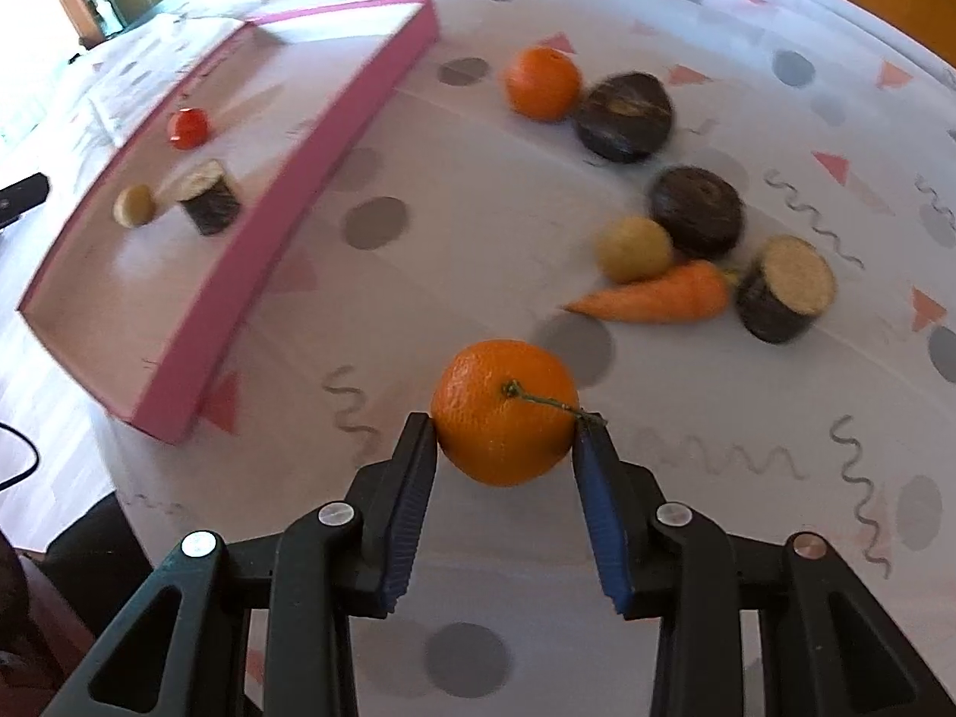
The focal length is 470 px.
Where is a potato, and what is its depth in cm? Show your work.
Pixel: (633, 248)
Opposite edges: (597, 255), (671, 241)
Apparent size = sqrt((671 - 597)^2 + (255 - 241)^2) = 75 px
Real size: about 2.9 cm
Depth = focal length * real size / apparent size = 470 * 2.9 / 75 = 18.2 cm
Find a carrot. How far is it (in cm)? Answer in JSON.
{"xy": [688, 293], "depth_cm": 15.8}
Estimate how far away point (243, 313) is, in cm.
18.4
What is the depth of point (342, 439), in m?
0.155
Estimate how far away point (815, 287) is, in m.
0.144
